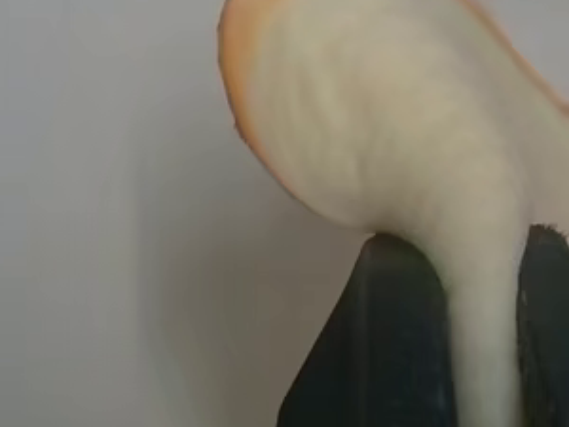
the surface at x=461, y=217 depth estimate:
7.5 cm.
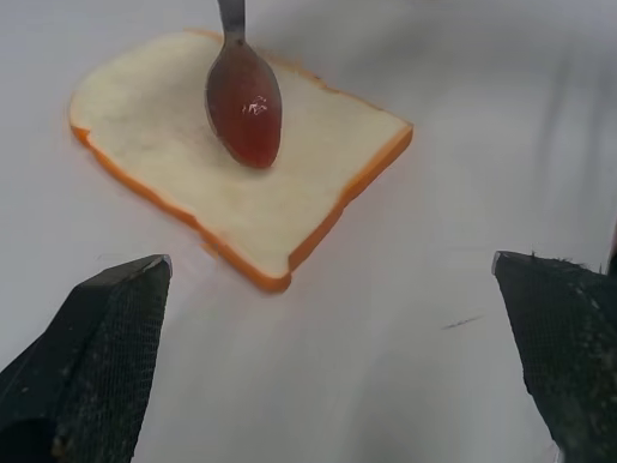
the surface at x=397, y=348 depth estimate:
16.5 cm.
